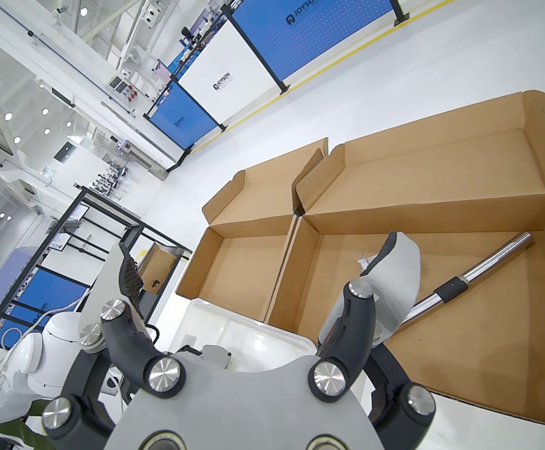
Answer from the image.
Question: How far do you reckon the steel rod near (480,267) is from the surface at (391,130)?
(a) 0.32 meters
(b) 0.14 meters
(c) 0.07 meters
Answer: (a) 0.32 meters

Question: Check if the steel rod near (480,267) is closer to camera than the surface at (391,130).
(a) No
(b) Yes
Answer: (b) Yes

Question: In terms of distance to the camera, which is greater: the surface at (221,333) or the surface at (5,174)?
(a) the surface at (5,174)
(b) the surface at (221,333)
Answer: (a) the surface at (5,174)

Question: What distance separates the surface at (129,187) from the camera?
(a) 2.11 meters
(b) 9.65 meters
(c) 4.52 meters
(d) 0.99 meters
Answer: (c) 4.52 meters

